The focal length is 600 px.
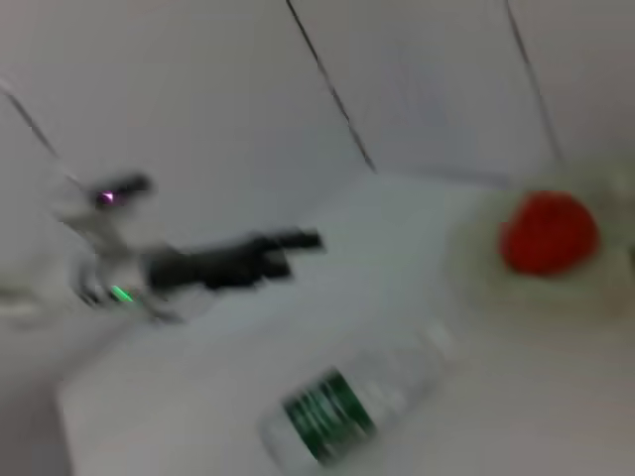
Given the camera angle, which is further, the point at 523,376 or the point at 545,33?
the point at 545,33

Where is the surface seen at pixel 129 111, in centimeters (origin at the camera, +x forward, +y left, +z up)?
(86.2, 27.7, 18.2)

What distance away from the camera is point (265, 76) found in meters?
0.923

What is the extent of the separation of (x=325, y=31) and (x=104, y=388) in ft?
1.814

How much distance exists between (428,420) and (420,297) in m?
0.147

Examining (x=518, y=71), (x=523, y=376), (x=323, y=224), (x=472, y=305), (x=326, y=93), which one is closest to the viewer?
(x=523, y=376)

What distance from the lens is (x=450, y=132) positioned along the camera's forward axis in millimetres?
783

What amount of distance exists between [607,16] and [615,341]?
27.1 cm

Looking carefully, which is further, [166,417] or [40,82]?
[40,82]

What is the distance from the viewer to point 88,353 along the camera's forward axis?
0.887 meters

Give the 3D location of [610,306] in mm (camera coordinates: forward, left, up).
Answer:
(469, -222, -52)

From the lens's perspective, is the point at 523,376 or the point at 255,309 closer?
the point at 523,376

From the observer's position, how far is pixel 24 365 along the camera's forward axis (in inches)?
34.13

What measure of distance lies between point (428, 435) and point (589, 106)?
14.03 inches

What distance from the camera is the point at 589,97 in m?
0.579

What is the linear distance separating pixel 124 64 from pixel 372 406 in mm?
601

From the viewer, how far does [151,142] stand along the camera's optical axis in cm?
89.1

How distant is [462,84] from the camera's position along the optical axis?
2.318 ft

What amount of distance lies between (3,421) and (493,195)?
29.74 inches

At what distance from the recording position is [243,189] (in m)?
0.979

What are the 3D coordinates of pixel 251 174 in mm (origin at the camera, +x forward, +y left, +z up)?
(975, 118, 106)

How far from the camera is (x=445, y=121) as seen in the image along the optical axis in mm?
776

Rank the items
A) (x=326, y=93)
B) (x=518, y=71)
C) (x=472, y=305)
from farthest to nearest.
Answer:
(x=326, y=93), (x=518, y=71), (x=472, y=305)
